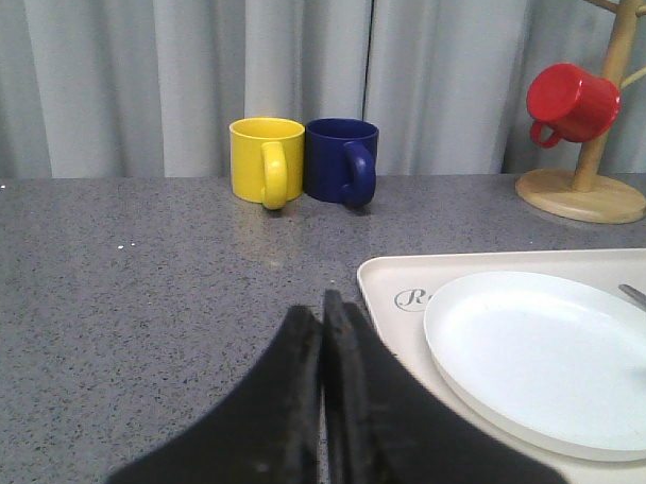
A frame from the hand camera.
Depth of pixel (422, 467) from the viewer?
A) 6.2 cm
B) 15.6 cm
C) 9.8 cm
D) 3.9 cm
A
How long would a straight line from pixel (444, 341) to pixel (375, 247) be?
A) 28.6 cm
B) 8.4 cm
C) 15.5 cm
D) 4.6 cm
C
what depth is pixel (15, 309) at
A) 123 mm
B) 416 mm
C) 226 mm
B
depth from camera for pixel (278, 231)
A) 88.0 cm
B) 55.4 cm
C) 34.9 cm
B
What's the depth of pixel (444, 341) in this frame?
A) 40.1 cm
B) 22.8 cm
A
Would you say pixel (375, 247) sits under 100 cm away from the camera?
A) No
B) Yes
B
